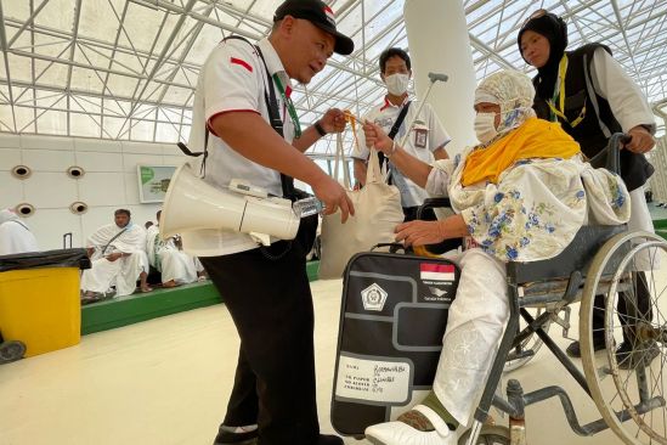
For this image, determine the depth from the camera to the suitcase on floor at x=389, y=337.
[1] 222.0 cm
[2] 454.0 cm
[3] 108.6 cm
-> 3
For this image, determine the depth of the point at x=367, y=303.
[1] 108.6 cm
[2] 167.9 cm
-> 1
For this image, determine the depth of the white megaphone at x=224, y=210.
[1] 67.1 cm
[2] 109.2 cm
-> 2
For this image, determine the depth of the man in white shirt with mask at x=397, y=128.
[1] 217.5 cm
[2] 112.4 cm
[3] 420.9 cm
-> 1
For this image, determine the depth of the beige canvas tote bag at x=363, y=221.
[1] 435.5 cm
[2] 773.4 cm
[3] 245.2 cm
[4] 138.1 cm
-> 4
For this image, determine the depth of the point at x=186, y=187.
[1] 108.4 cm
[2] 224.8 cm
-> 1
